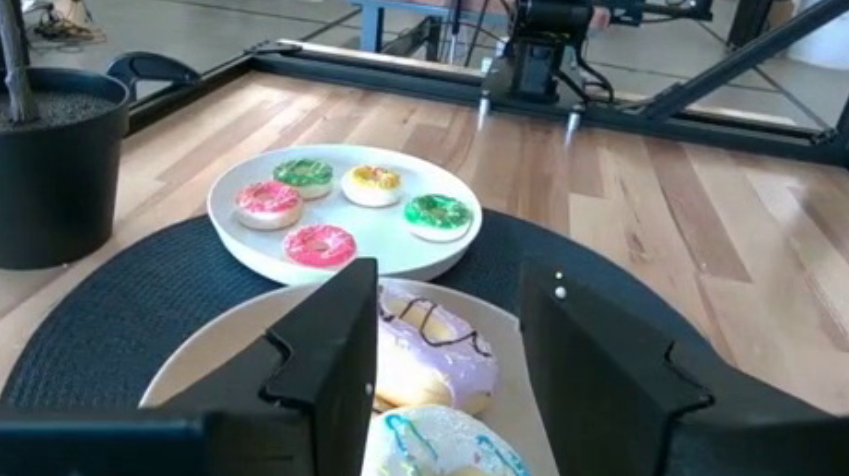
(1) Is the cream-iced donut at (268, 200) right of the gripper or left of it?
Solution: left
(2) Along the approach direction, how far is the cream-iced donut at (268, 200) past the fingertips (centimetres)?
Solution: 30.4
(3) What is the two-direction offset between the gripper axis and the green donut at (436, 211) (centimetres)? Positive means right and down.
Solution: [1.0, 11.0]
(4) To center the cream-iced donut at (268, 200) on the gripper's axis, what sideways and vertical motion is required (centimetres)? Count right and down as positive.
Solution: [-11.1, 9.9]
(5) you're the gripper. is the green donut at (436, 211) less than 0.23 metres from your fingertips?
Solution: no
